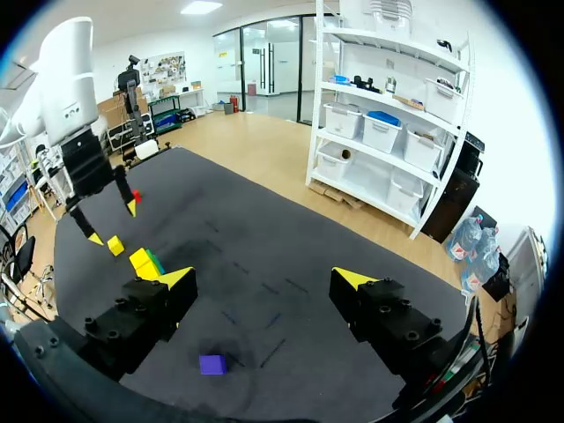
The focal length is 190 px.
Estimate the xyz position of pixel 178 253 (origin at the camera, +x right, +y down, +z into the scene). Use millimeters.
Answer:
(-189, 98, 341)

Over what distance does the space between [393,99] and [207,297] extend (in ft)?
4.522

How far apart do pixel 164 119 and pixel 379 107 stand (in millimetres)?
3451

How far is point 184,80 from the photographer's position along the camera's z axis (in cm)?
307.5

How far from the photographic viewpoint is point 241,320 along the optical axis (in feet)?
0.818

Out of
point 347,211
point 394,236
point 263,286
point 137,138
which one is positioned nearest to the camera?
point 263,286

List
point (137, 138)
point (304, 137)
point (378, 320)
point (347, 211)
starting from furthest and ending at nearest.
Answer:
point (304, 137)
point (137, 138)
point (347, 211)
point (378, 320)

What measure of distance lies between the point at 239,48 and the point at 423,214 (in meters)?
4.275

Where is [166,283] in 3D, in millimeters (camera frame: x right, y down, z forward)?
(-50, 38, 75)

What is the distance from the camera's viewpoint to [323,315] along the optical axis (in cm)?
25.2

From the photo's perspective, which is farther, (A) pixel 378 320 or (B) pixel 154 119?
(B) pixel 154 119

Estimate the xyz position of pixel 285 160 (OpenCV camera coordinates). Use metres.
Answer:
(0.167, -0.511, 2.087)

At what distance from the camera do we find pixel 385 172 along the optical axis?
5.042 feet

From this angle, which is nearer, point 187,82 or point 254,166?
point 254,166

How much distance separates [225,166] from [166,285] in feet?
6.713

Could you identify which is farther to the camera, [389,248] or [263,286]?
[389,248]

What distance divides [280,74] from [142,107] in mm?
2534

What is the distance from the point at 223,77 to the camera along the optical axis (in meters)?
3.521

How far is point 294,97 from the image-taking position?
3004 millimetres

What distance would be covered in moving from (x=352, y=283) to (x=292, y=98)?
142.28 inches

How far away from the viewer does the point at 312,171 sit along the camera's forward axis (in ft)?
5.330

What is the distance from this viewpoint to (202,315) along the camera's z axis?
0.249 metres

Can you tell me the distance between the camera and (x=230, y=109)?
365.0 centimetres
